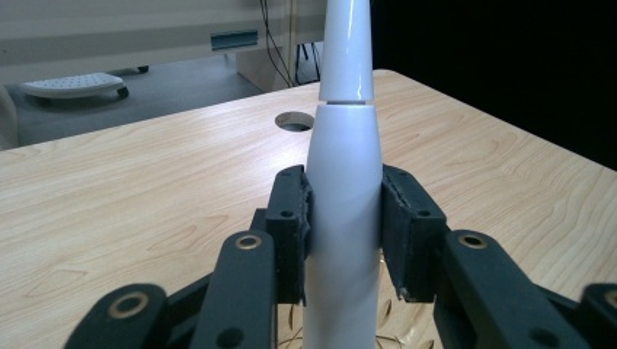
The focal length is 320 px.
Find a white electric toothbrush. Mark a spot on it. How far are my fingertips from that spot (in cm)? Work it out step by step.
Where the fingertips would meet: pixel (335, 195), depth ~ 11.4 cm
White electric toothbrush: pixel (344, 163), depth ~ 9.1 cm
Forward = object depth - fingertip depth = 9.1 - 11.4 = -2.3 cm
Right of the fingertips ~ 0.1 cm
Down from the fingertips ~ -1.1 cm
Straight-line distance = sqrt(forward**2 + right**2 + down**2) = sqrt((-2.3)**2 + 0.1**2 + (-1.1)**2) = 2.6 cm
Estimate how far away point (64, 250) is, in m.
0.22
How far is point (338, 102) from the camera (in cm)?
9.4
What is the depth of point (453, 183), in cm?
30.7
